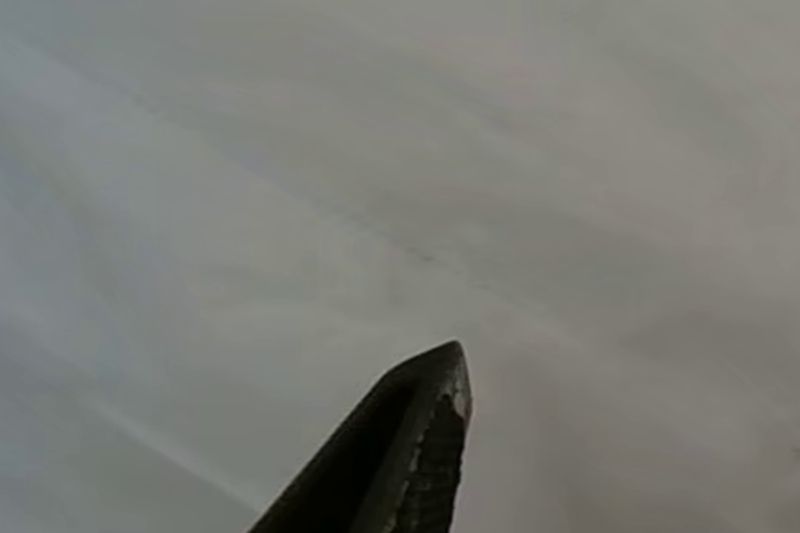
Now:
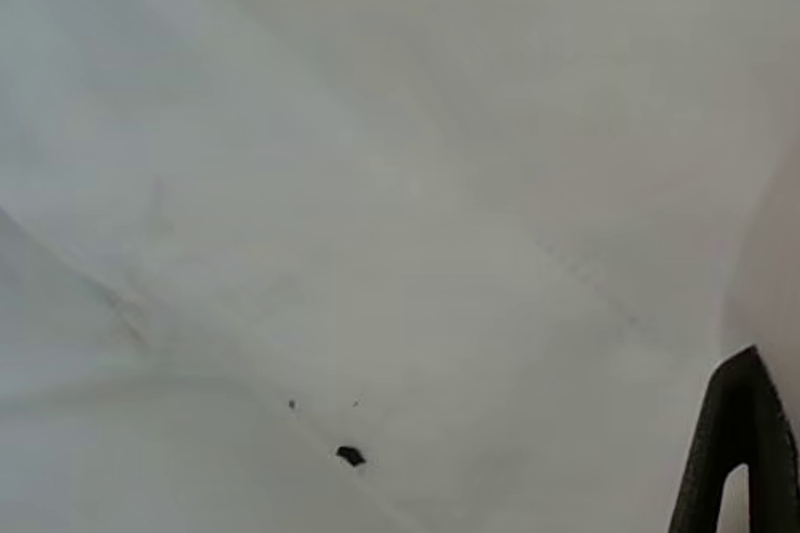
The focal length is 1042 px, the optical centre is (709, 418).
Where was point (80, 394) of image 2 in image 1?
out of view
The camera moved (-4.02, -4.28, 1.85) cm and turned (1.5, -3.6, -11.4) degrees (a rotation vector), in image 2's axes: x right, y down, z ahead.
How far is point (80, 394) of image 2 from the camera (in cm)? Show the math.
In image 1: out of view, so can't triangulate
Estimated depth ≈ 16.3 cm
